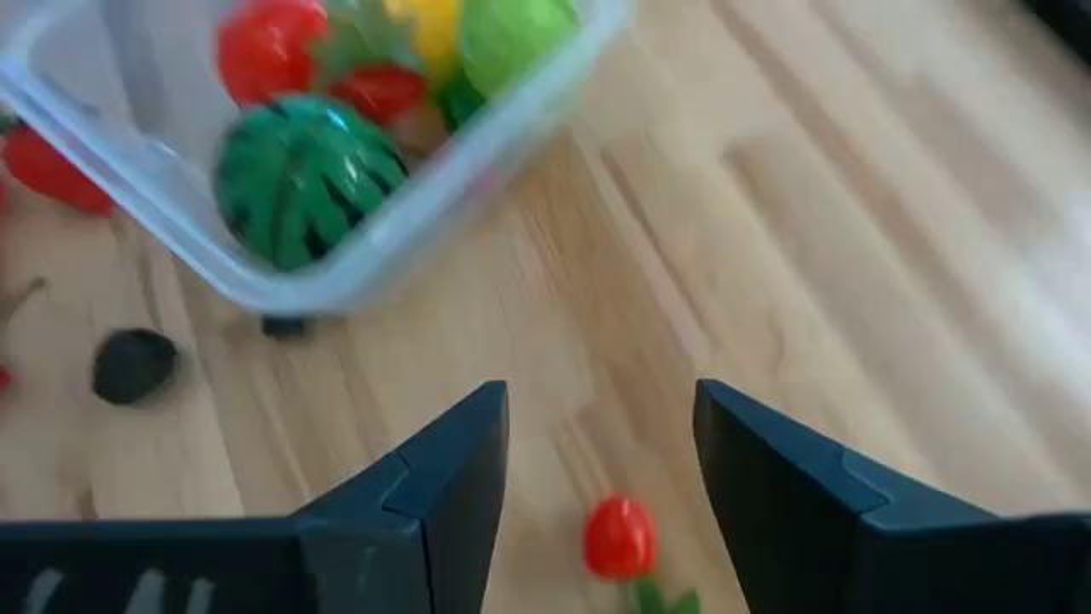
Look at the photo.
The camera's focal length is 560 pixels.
How wide is the small red tomato at column 619, row 531, so I know how far to open the claw? Measure in millimetres.
=> 23 mm.
How much is the distance from the small red tomato at column 619, row 531 to the red fruit at column 384, row 91? Measure in millimetres.
=> 174 mm.
The red fruit at column 384, row 91 is how far from the camera? Measure in millimetres.
=> 202 mm.
